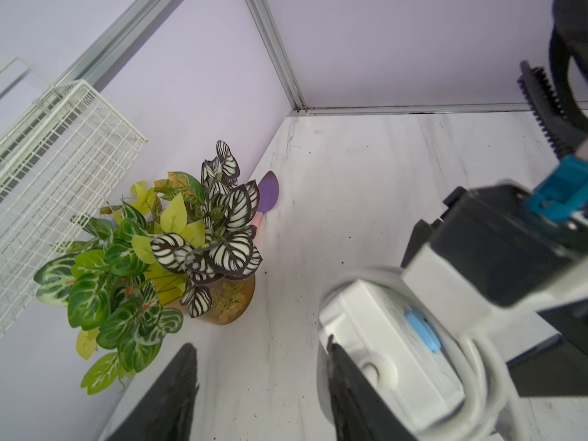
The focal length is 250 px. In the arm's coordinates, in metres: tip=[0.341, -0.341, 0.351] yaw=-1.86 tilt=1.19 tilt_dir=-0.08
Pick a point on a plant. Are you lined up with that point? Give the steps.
Plant: pixel (146, 262)
Spot straight below the gripper: (380, 407)
Error right in the image ~ -0.206 m
Error up in the image ~ 0.131 m
Image right, in the arm's axes = (cos(yaw), sin(yaw)) = (cos(-1.86), sin(-1.86)) = (-0.285, -0.958)
Image up, in the arm's axes = (-sin(yaw), cos(yaw)) = (0.958, -0.285)
Move = error right * image right + error up * image up = -0.206 * (-0.285, -0.958) + 0.131 * (0.958, -0.285) = (0.184, 0.160) m
Goal = tip + move = (0.341, -0.341) + (0.184, 0.160) = (0.525, -0.181) m
Distance to move = sqrt(0.184**2 + 0.160**2) = 0.244 m
Lined up (within 0.02 m)? 0.244 >= 0.02, so no
